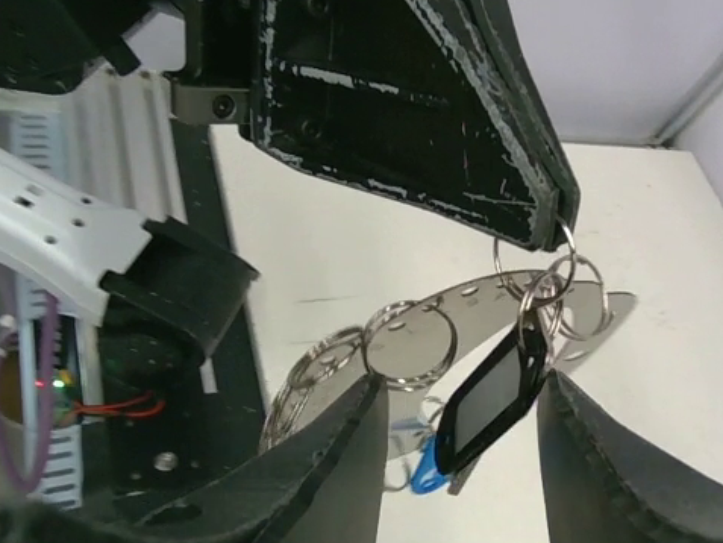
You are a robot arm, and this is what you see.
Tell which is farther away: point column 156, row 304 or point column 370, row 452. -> Point column 156, row 304
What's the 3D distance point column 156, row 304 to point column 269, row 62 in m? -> 0.283 m
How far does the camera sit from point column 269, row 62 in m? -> 0.166 m
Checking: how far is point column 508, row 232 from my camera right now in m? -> 0.136 m
